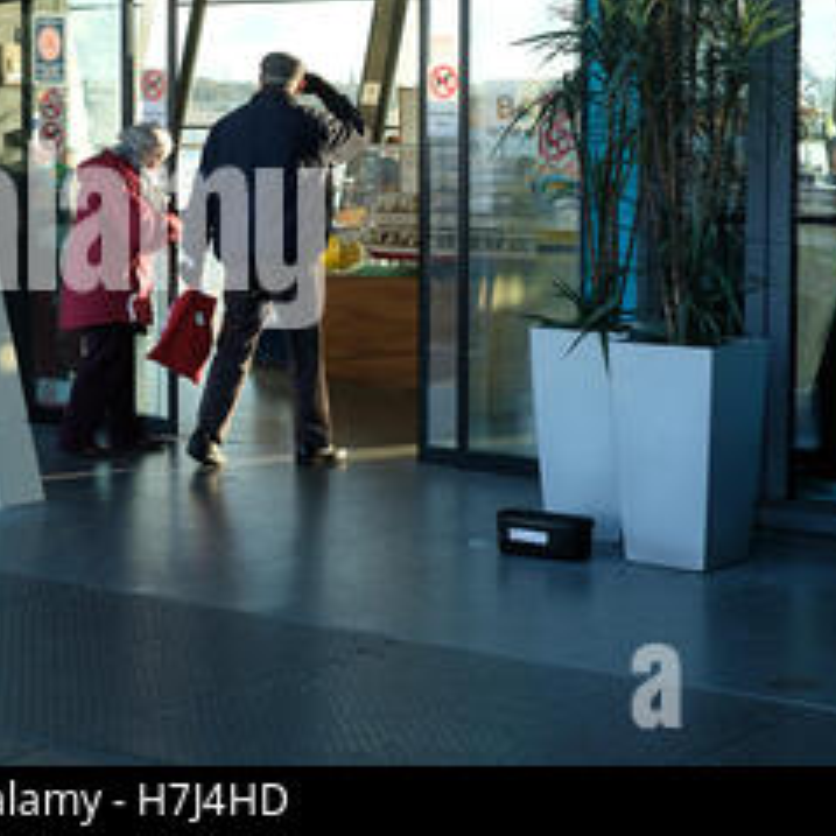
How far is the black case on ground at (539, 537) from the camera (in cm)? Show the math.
Edges: (496, 529), (593, 539)
Physical size ~ 35.6 cm
Size in pixels = sqrt((593 - 496)**2 + (539 - 529)**2) = 98 px
Focal length ~ 2100 px
Depth = focal length * physical size / size in pixels = 2100 * 35.6 / 98 = 762.9 cm
